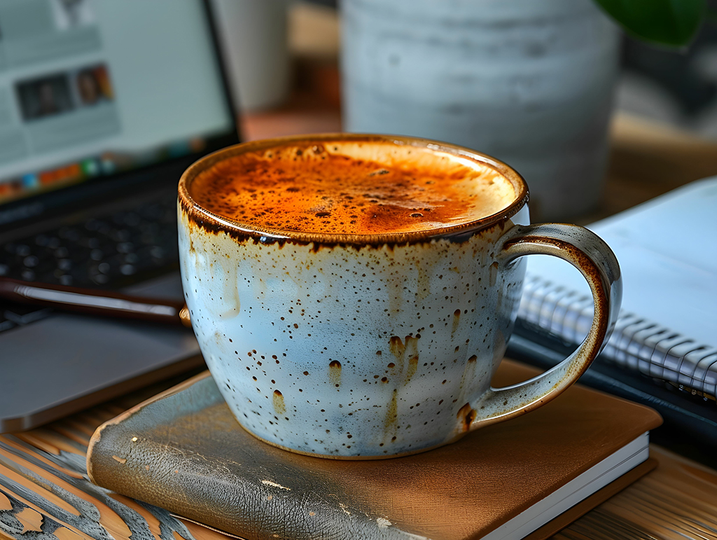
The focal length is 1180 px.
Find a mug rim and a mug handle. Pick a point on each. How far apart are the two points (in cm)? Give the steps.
Mug rim: at (346, 239), depth ≈ 31.6 cm
Mug handle: at (598, 335), depth ≈ 33.1 cm
Gap in the image plane ≈ 7.5 cm
Depth gap = 33.1 − 31.6 = 1.5 cm
Total distance = √(gap in the image plane² + depth gap²) = √(7.5² + 1.5²) = 7.6 cm
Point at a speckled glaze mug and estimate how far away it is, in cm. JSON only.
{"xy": [375, 306], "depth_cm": 32.3}
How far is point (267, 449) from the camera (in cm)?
35.9
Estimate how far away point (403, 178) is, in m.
0.38
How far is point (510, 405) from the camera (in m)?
0.35
